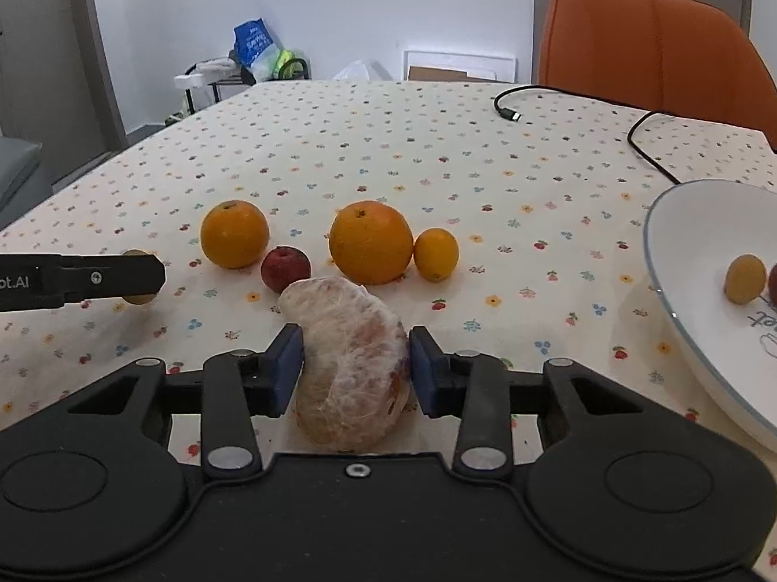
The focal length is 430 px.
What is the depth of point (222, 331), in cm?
19.9
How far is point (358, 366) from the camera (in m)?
0.12
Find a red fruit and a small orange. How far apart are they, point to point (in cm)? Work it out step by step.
Red fruit: at (286, 264), depth: about 21.1 cm
Small orange: at (234, 228), depth: about 22.7 cm
Gap across the image: about 3.6 cm
Depth gap = 22.7 - 21.1 = 1.6 cm
Total distance = sqrt(gap across the image^2 + depth gap^2) = sqrt(3.6^2 + 1.6^2) = 3.9 cm
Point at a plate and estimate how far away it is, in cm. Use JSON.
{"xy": [700, 225], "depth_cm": 19.5}
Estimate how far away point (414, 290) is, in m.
0.21
